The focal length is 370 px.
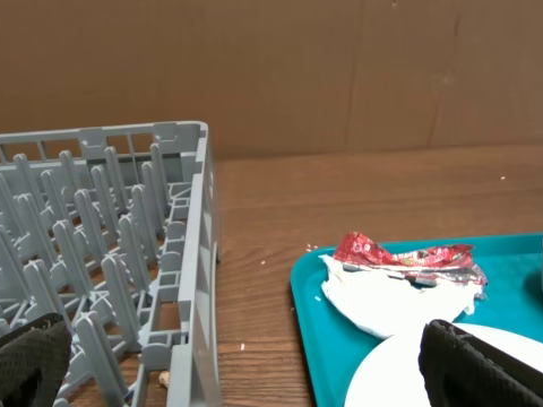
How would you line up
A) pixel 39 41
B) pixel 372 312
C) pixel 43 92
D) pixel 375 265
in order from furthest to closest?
pixel 43 92
pixel 39 41
pixel 375 265
pixel 372 312

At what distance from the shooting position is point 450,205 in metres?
0.482

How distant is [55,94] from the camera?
54.7 centimetres

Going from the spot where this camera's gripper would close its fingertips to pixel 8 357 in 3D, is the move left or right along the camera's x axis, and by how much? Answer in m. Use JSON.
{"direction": "left", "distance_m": 0.044}

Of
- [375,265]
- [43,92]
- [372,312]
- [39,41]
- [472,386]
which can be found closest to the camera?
[472,386]

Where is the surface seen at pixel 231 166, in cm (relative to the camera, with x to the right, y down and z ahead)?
(-6.7, -6.0, 59.8)

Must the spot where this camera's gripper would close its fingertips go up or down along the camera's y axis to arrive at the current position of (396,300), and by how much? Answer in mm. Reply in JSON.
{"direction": "down", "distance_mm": 43}

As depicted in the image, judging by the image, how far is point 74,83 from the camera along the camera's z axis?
540 millimetres

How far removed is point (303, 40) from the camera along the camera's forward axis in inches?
21.08

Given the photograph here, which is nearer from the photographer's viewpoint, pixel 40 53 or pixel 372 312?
pixel 372 312

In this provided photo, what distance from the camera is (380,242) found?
0.415 m

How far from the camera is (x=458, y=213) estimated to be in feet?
1.527

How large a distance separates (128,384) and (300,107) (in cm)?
46.0

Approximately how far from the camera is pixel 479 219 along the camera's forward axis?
45.2cm

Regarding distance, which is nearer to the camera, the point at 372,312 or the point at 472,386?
the point at 472,386

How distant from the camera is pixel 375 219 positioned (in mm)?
456

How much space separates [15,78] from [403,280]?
60.2cm

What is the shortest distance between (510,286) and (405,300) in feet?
0.398

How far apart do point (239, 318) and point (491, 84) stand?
1.792 ft

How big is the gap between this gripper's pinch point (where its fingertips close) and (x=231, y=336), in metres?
0.224

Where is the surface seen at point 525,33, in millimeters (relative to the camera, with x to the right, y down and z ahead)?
(372, -250, 562)

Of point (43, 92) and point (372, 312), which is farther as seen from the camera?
point (43, 92)

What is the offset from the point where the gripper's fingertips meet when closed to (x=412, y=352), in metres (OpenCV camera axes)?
(0.108, 0.073, 0.175)

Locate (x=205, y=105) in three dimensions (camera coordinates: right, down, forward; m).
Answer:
(-0.105, -0.154, 0.574)

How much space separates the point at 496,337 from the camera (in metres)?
0.273

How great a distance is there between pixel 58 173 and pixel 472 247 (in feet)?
1.371

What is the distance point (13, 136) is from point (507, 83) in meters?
0.696
